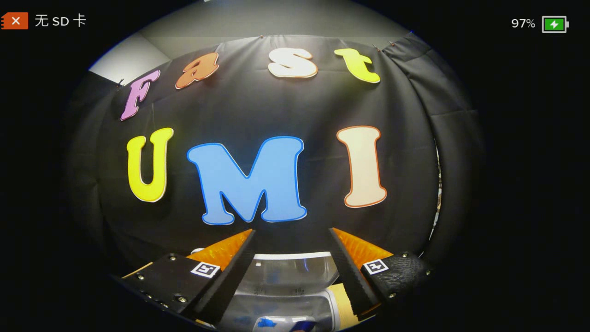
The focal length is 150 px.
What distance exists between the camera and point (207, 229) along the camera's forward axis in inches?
15.36

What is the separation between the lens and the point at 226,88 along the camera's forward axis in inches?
15.35

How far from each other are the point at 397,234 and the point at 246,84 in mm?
861

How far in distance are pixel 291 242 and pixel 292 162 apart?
29.2cm

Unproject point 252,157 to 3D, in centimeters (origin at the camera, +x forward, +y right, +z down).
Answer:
(40.5, -11.9, -3.7)

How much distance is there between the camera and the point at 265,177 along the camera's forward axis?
16.15 inches

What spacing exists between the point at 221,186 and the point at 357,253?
397 millimetres

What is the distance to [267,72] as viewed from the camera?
410 millimetres

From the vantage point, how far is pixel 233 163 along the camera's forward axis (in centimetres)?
39.2

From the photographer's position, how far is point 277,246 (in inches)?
16.70

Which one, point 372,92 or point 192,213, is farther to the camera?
point 372,92

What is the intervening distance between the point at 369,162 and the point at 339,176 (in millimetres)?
127

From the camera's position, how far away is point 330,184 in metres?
0.446

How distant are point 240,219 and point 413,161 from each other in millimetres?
678

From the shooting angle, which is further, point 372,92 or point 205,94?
point 372,92

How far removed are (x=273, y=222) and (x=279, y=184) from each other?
0.441 feet

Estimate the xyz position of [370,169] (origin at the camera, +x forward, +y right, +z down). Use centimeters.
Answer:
(46.0, 26.0, 0.1)

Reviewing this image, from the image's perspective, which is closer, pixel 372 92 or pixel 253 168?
pixel 253 168

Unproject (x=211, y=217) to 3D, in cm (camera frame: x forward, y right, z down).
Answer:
(39.1, -26.1, 17.3)

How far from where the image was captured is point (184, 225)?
37.5cm

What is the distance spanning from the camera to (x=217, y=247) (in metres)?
0.096
